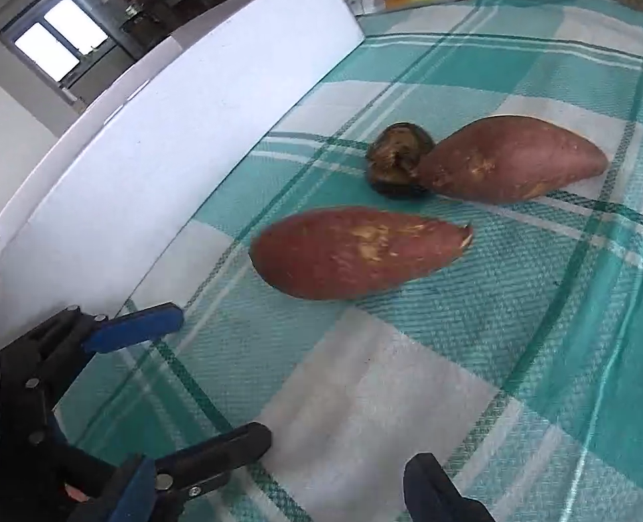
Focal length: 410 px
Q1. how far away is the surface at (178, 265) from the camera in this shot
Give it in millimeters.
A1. 269 millimeters

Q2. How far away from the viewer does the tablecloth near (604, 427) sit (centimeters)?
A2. 9.9 centimeters

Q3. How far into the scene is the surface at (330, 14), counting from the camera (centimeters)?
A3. 34.9 centimeters

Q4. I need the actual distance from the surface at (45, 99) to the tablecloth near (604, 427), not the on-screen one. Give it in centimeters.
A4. 359.1 centimeters

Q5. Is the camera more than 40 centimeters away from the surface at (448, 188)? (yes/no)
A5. no

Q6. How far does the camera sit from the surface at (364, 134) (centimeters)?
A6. 26.3 centimeters

